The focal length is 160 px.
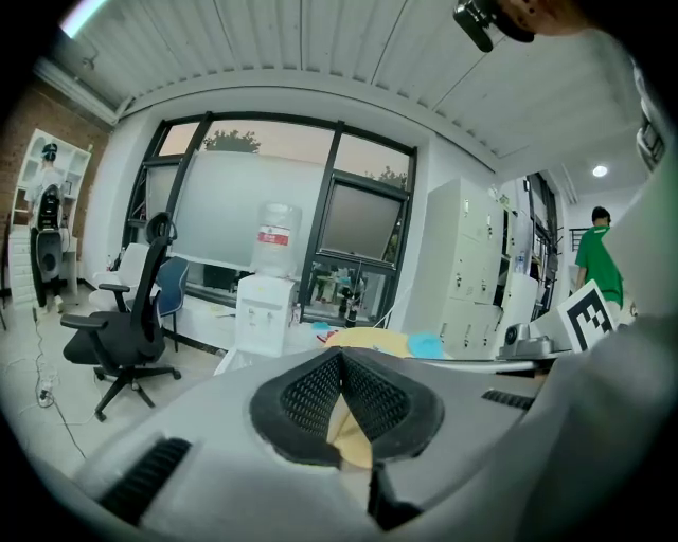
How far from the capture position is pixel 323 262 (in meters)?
1.501

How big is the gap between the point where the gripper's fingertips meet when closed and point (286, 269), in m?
0.902

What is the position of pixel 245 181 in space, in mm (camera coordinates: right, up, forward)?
(-949, 890, 1396)

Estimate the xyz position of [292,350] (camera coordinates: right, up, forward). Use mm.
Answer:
(-374, -704, 1230)

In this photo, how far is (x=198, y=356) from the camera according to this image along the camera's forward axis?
1019 millimetres

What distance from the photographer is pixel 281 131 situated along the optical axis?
1406 mm

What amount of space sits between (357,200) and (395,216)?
0.459 meters

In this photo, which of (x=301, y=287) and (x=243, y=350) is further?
(x=301, y=287)

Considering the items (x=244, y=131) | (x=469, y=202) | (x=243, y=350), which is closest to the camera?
(x=243, y=350)

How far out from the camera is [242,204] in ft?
4.626

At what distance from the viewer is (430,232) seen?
1214 millimetres

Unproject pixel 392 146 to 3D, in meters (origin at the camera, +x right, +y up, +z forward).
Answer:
(0.645, 1.422, 1.551)

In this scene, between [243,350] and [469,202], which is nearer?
[243,350]

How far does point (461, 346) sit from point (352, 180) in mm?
1744

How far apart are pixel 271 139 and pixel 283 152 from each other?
252 millimetres

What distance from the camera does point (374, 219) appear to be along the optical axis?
1627mm

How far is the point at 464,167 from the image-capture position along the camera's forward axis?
1.370 meters

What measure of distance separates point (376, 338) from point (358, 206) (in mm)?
1305

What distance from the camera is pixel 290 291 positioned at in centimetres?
89.9

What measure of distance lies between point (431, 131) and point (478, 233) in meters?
1.291

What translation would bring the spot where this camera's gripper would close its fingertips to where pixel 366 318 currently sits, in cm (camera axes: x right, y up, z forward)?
(32.4, -53.5, 168.0)

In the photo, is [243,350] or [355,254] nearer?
[243,350]

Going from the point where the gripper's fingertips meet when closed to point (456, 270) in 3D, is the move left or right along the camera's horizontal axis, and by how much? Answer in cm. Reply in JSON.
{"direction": "right", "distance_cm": 78.4}

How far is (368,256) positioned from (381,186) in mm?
743

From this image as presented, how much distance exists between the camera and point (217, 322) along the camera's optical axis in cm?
112.4

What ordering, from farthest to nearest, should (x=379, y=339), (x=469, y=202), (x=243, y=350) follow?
1. (x=469, y=202)
2. (x=243, y=350)
3. (x=379, y=339)

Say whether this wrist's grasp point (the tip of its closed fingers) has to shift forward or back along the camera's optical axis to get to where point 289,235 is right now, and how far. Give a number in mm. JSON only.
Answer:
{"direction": "forward", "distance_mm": 789}
